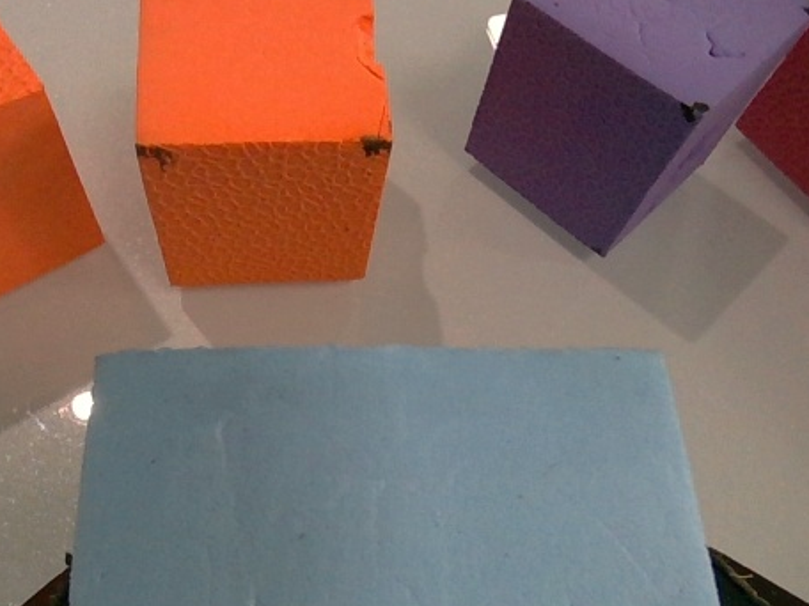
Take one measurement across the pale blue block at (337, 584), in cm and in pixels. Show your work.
Real size ≈ 6.1 cm
Edge pixels: (70, 584), (715, 584)
Apparent size = 715 - 70 = 645 px
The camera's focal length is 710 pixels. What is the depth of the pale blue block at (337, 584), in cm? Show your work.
Depth = focal length * real size / apparent size = 710 * 6.1 / 645 = 6.7 cm
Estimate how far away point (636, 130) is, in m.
0.182
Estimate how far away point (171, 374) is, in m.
0.074
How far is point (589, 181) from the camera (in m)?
0.205
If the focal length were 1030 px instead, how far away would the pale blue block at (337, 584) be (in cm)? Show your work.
Depth = focal length * real size / apparent size = 1030 * 6.1 / 645 = 9.7 cm
